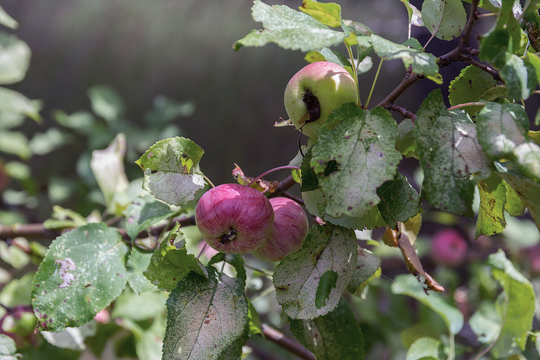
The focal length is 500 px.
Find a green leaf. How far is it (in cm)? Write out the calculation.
Location: (448, 156)
Opposite edges: (435, 90), (460, 215)
Apparent size = sqrt((460 - 435)**2 + (215 - 90)**2) = 127 px
Physical size ~ 7.0 cm
Depth = focal length * physical size / apparent size = 500 * 7.0 / 127 = 27.6 cm
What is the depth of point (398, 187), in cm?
30.6
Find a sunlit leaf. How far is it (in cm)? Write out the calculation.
Location: (79, 277)
Opposite edges: (38, 328), (115, 230)
Apparent size = sqrt((115 - 38)**2 + (328 - 230)**2) = 125 px
Physical size ~ 8.9 cm
Depth = focal length * physical size / apparent size = 500 * 8.9 / 125 = 35.6 cm
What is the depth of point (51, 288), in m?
0.339
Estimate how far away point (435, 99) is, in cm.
28.9
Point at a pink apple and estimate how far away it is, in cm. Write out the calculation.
Location: (234, 218)
Opposite edges: (195, 211), (272, 224)
Apparent size = sqrt((272 - 195)**2 + (224 - 211)**2) = 78 px
Physical size ~ 5.0 cm
Depth = focal length * physical size / apparent size = 500 * 5.0 / 78 = 32.1 cm
